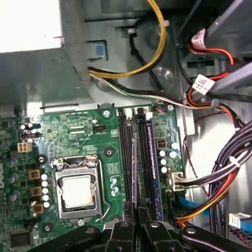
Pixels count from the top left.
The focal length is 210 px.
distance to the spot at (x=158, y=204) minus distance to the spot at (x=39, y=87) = 5.3 cm.
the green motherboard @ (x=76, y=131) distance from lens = 23.2 cm.
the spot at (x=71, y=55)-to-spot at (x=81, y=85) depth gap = 5.0 cm.
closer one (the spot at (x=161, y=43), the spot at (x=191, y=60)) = The spot at (x=161, y=43).
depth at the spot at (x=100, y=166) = 22.7 cm.
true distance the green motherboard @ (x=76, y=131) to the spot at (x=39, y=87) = 8.5 cm.
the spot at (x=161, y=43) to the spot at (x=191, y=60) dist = 7.8 cm.
